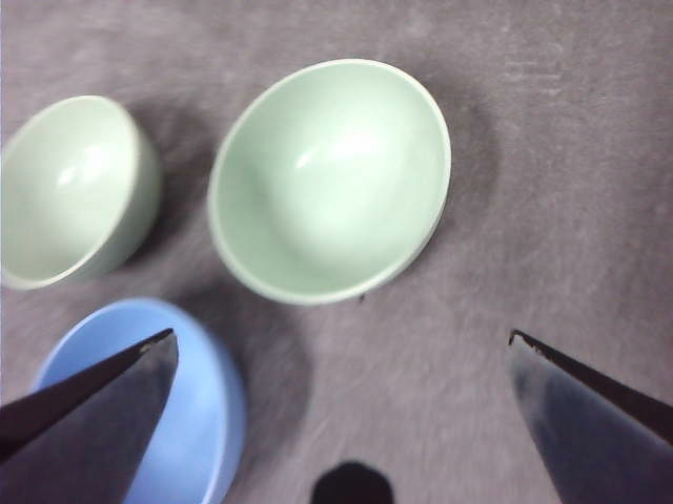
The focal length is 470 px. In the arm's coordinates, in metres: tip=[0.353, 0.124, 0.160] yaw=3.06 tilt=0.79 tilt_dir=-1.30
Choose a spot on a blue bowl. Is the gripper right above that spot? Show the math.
Blue bowl: pixel (192, 456)
Spot straight below the gripper: (435, 398)
Offset right in the picture ≈ -0.149 m
Offset up in the picture ≈ -0.032 m
Picture right, in the arm's axes = (cos(yaw), sin(yaw)) = (cos(3.06), sin(3.06)) = (-0.997, 0.082)
Picture up, in the arm's axes = (-sin(yaw), cos(yaw)) = (-0.082, -0.997)
Move = offset right · picture right + offset up · picture up = -0.149 · (-0.997, 0.082) + (-0.032) · (-0.082, -0.997) = (0.151, 0.020) m
New position = tip + move = (0.353, 0.124) + (0.151, 0.020) = (0.504, 0.144) m
Length of the move = √(0.151² + 0.020²) = 0.152 m
Lined up (within 0.02 m)? 0.152 ≥ 0.02, so no
